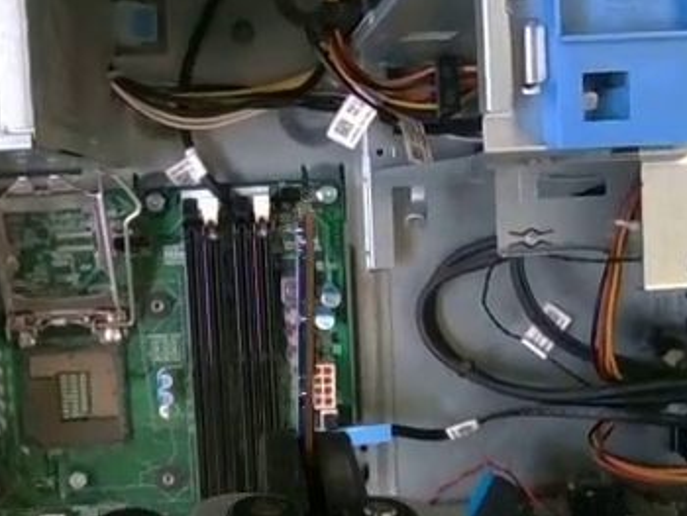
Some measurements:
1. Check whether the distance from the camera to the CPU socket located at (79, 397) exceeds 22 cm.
Yep
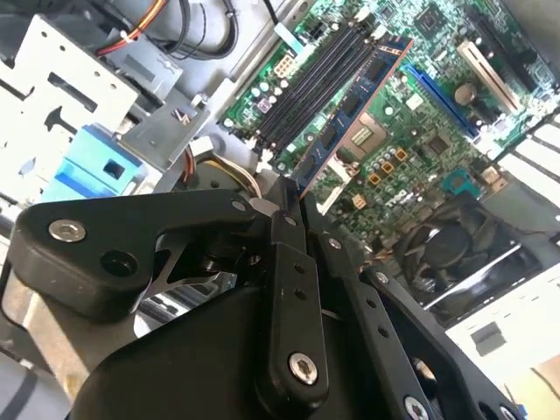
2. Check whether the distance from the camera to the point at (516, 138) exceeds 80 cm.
Nope
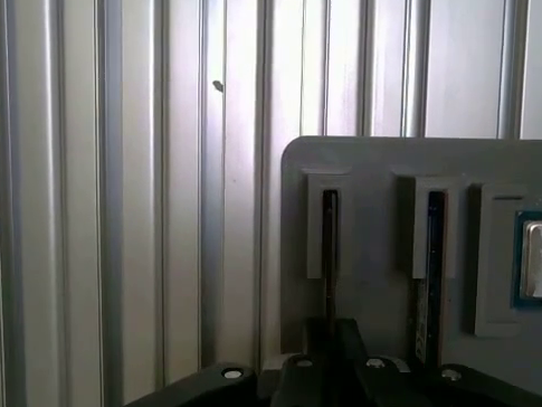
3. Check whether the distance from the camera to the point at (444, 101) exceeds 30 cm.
Nope
